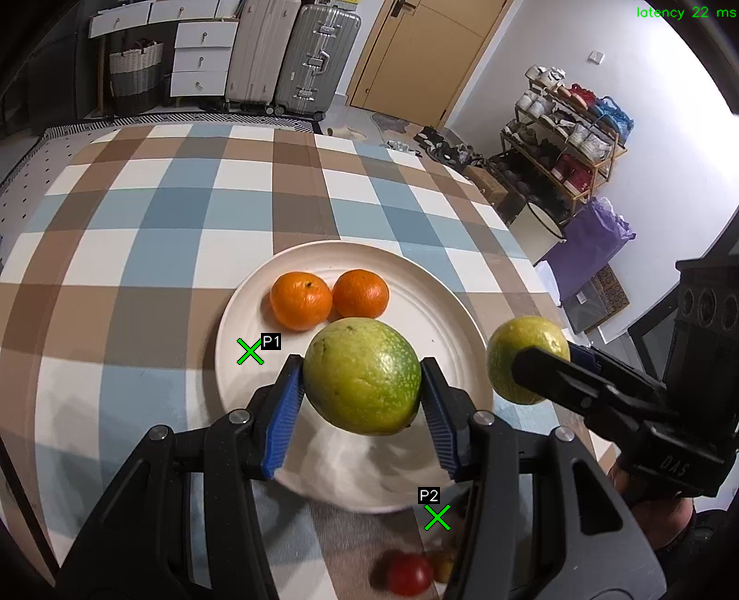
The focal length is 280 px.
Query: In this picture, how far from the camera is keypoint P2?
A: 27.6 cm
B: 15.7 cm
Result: B
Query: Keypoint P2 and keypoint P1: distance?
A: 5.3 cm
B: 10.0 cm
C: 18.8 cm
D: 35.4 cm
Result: C
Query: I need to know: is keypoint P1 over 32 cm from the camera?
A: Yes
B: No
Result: B
